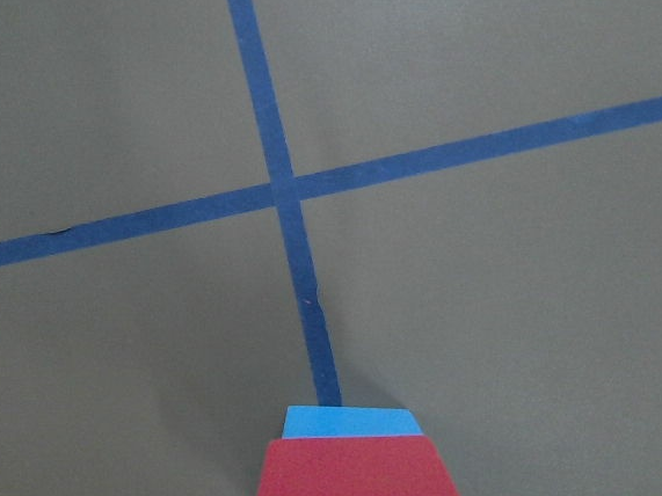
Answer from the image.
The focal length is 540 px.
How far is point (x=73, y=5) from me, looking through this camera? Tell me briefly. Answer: Depth: 22.2 centimetres.
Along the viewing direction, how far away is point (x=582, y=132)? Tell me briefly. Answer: Roughly 22.5 centimetres from the viewpoint.
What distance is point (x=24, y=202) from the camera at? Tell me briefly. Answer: 22.3 centimetres from the camera.
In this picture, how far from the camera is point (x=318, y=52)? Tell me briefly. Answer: 22.4 centimetres.
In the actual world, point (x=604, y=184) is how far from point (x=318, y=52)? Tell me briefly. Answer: I'd say 13.1 centimetres.
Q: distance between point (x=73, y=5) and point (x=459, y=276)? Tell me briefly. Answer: They're about 19.8 centimetres apart.
